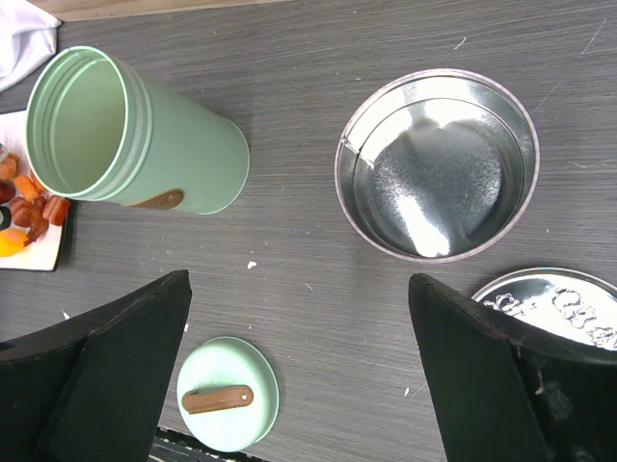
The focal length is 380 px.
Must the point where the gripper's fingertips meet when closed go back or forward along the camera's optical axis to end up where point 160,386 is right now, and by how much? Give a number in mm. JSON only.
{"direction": "back", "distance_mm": 31}

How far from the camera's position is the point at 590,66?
0.917 ft

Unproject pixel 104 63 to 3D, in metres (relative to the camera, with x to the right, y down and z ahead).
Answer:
(-0.143, -0.124, 0.270)

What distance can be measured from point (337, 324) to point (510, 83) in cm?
24.8

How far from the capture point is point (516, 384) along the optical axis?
7.5cm

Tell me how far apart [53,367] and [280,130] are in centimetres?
33.2

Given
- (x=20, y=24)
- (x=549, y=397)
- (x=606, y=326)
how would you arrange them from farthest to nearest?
(x=20, y=24), (x=606, y=326), (x=549, y=397)

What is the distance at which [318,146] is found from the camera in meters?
0.358

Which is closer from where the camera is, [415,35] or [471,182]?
[471,182]

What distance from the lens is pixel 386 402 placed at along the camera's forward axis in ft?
1.077

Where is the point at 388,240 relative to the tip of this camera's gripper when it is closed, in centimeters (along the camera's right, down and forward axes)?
(7.4, -1.4, 17.3)

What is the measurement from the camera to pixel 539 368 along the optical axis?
6.8cm

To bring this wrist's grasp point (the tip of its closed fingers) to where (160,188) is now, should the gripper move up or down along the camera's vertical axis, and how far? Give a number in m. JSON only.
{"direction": "up", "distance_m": 0.055}

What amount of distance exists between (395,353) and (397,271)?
0.071m

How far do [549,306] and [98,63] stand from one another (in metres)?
0.381

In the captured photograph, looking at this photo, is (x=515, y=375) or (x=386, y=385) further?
(x=386, y=385)

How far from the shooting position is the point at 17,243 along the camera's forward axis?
0.473 metres

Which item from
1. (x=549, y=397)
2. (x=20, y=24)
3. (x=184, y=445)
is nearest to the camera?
(x=549, y=397)

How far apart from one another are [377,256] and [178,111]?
20.3 cm

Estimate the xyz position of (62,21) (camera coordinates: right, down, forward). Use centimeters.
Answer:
(-31.8, -28.2, 49.4)

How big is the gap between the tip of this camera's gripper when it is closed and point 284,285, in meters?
0.221

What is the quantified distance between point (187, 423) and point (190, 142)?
0.900ft

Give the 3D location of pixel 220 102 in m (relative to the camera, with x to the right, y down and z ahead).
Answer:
(-0.088, -0.141, 0.401)

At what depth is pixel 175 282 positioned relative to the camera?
0.133 m

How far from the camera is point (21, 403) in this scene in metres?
0.061

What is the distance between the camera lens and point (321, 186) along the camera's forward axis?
35.6 cm

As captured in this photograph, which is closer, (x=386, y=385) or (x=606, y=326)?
(x=606, y=326)
